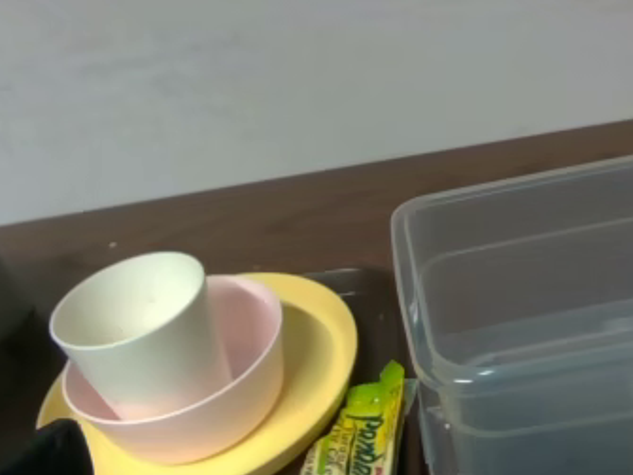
Question: Depth to the surface at (36, 254), please. Roughly is fine.
Answer: 613 mm from the camera.

Question: Please tell me whether the surface at (594, 152) or the surface at (390, 303) is farther from the camera.
Answer: I think the surface at (594, 152).

Question: Determine the distance from the surface at (444, 235) to the surface at (29, 364). Roughly is fine.
Answer: Somewhere around 309 mm.

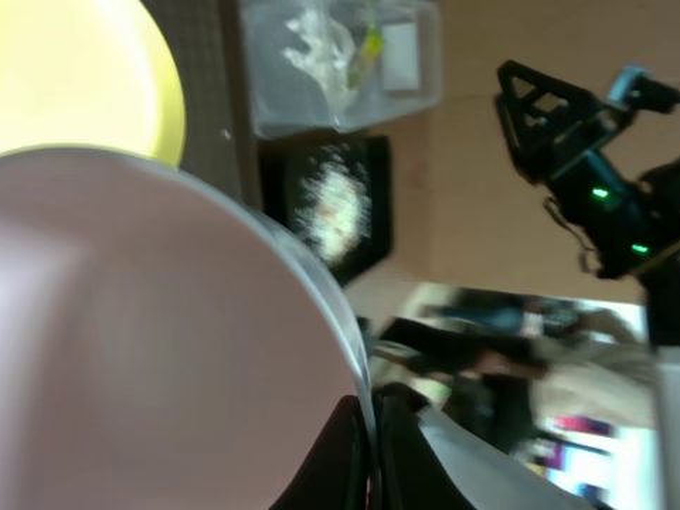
Question: Depth to the surface at (675, 411), please. Roughly is fine.
Answer: 354 mm from the camera.

Question: Please tell me whether the surface at (492, 285) or the surface at (350, 427) is farther from the camera.
Answer: I think the surface at (492, 285).

Question: Determine the distance from the surface at (626, 50) to the surface at (3, 432). Roughly is fine.
Answer: Somewhere around 901 mm.

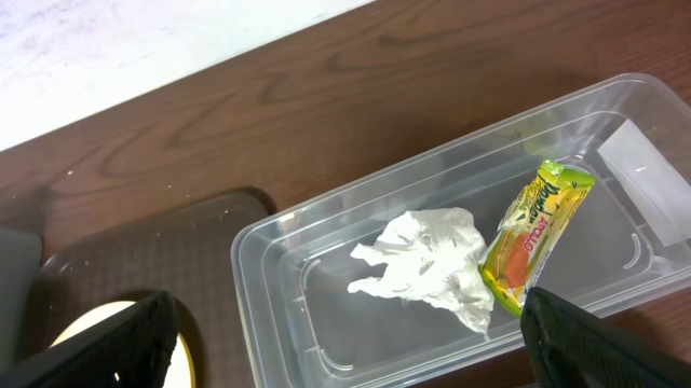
Question: Depth to the surface at (507, 350), please. Roughly is fine.
Answer: 264 mm from the camera.

Question: Please tell me whether the surface at (510, 342) or the surface at (333, 261) is farther from the camera.
Answer: I think the surface at (333, 261).

Question: Determine the distance from the surface at (510, 342) to the surface at (662, 156). Roughly is fine.
Answer: Somewhere around 171 mm.

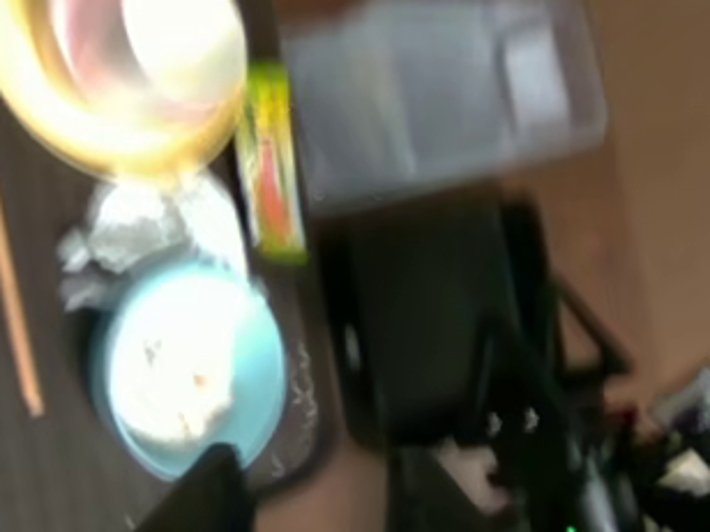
Question: Depth to the surface at (245, 148), please. Roughly is fine.
Answer: 512 mm from the camera.

Question: Please tell me whether the surface at (508, 464) or the surface at (616, 219) is farther from the camera.
Answer: I think the surface at (616, 219).

Question: Determine the distance from the surface at (222, 169) to the surface at (245, 148). Roughly is fine.
Answer: Somewhere around 23 mm.

